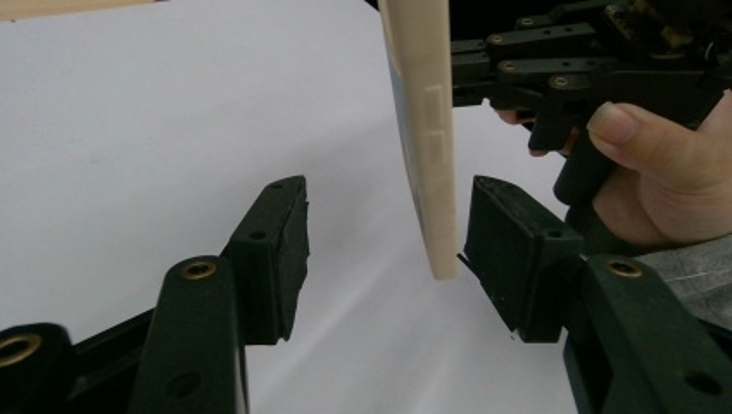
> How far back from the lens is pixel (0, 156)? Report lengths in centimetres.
about 21.7 centimetres
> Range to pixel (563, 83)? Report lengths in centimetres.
about 15.1 centimetres
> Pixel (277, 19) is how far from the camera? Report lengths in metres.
about 0.411 metres
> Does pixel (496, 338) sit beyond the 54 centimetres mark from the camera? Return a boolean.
false
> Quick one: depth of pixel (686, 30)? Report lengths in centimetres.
about 14.6 centimetres
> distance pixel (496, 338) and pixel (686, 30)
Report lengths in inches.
about 8.4 inches
